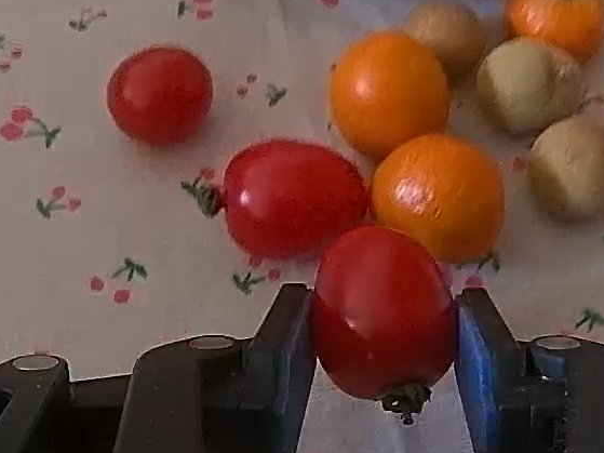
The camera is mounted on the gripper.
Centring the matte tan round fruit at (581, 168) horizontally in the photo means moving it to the left.
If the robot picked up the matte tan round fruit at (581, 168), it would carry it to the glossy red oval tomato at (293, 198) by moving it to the left in the frame.
